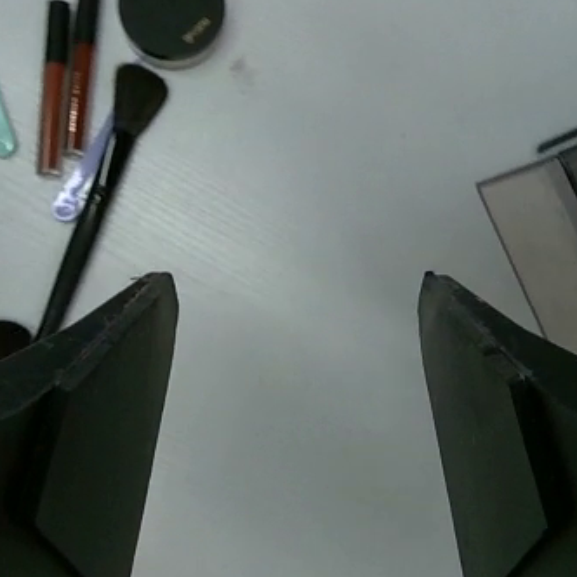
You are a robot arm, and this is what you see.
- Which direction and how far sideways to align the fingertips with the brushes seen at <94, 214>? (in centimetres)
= left by 11.3
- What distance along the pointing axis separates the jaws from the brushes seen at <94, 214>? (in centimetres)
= 16.0
